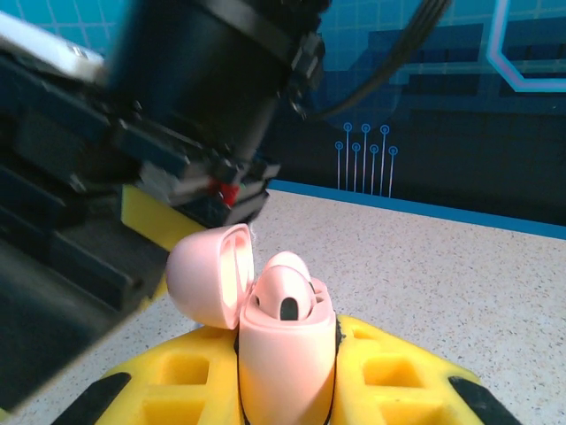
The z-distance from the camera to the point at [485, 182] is 58.4 cm.
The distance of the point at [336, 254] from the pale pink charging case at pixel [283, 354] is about 45.3 cm.
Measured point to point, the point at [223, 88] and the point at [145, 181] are 3.5 cm apart.
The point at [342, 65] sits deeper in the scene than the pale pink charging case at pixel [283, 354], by 56.3 cm.
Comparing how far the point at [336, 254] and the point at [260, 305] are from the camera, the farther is the point at [336, 254].
